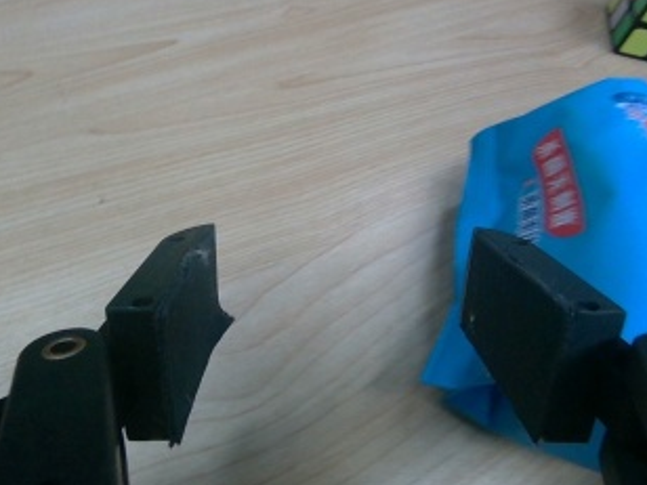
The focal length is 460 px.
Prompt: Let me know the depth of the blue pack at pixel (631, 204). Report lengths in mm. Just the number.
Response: 125

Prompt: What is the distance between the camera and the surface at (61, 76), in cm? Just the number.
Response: 21.4

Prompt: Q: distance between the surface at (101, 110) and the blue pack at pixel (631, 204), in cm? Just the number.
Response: 20.7

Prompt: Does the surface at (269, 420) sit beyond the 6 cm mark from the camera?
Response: yes

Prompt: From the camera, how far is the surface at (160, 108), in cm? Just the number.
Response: 21.0

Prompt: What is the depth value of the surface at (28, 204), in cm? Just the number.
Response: 17.3

